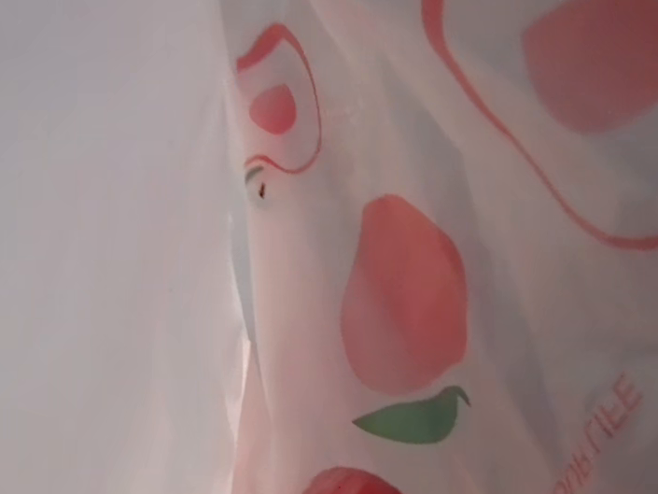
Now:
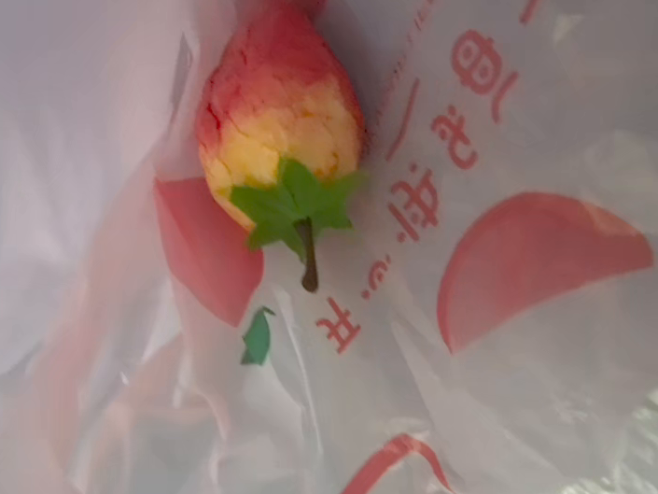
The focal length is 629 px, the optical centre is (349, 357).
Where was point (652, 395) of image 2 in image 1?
out of view
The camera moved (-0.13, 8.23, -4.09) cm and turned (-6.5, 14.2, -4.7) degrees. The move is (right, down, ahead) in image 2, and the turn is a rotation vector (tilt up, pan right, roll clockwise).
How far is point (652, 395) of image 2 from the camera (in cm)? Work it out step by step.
Match in image 1: out of view, so can't triangulate
Depth by eye ≈ 14.3 cm
